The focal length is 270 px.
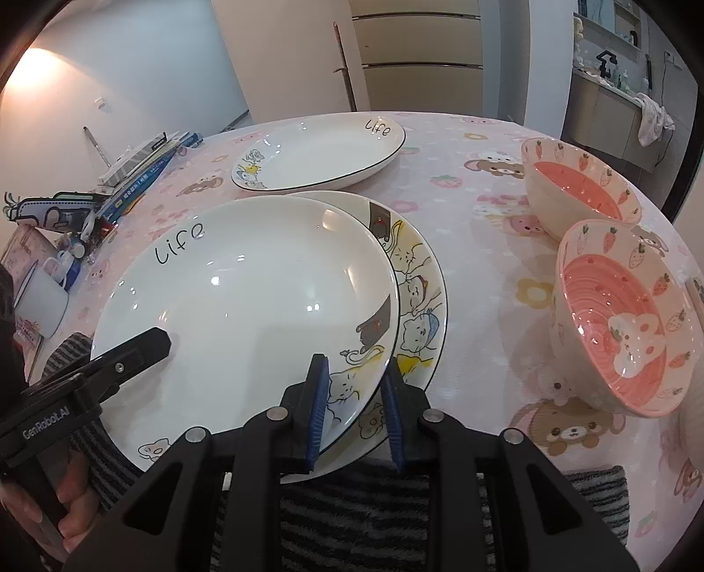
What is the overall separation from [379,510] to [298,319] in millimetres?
115

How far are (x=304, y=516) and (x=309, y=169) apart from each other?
32.1 centimetres

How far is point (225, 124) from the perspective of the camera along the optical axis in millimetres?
2651

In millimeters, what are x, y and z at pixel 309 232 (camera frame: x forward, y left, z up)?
(180, 28, 42)

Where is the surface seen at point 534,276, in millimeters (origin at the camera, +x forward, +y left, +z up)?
(165, -135, 12)

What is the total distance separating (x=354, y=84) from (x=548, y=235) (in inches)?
55.93

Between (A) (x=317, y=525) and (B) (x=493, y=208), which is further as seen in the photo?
(B) (x=493, y=208)

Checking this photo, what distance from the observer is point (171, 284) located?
17.9 cm

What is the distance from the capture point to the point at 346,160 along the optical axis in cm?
29.3

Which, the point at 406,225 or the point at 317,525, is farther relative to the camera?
the point at 406,225

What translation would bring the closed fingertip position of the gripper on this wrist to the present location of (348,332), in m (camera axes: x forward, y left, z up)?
(0.014, 0.002, 0.016)

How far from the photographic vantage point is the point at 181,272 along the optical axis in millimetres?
183

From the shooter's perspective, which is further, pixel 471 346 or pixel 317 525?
pixel 471 346

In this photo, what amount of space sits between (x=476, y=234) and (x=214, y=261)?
207 mm

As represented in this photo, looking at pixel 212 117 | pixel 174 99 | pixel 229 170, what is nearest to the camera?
pixel 229 170

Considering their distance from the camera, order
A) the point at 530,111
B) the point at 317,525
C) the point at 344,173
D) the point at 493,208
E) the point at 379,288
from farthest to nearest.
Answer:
the point at 530,111
the point at 344,173
the point at 493,208
the point at 379,288
the point at 317,525

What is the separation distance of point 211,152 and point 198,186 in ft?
0.510

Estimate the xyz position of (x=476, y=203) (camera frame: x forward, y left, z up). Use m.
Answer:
(0.217, -0.115, 0.082)

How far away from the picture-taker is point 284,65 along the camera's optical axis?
1197mm

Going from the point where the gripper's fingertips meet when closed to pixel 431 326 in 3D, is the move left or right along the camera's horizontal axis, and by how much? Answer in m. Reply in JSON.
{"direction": "right", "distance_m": 0.040}

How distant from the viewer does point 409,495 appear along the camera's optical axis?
3.55 inches

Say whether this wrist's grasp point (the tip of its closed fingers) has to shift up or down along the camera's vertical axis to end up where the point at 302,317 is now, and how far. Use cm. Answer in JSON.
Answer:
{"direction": "up", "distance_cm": 2.2}

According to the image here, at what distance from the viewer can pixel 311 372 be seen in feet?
0.336

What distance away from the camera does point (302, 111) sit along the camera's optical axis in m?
1.480

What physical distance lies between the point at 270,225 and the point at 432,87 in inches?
44.99

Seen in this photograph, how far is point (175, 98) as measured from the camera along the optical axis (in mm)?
1795

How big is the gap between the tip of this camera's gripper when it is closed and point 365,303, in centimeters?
3.6
